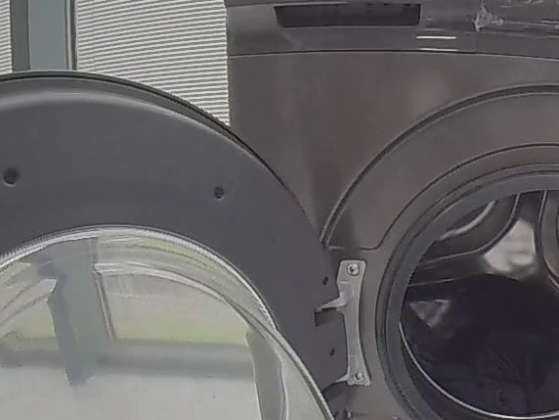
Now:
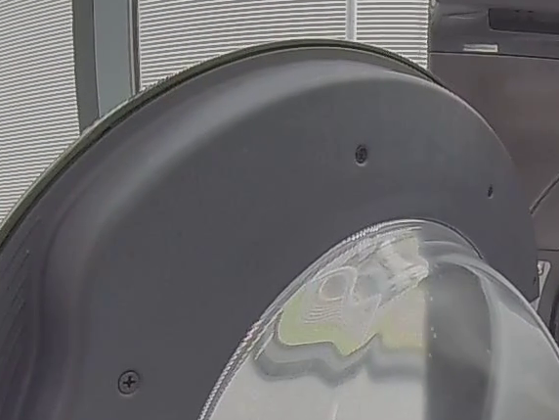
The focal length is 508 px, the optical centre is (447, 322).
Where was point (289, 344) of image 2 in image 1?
out of view
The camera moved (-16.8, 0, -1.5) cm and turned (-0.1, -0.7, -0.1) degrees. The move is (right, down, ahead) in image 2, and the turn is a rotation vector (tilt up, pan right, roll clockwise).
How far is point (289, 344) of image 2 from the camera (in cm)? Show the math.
Match in image 1: out of view, so can't triangulate
Estimated depth ≈ 19.9 cm
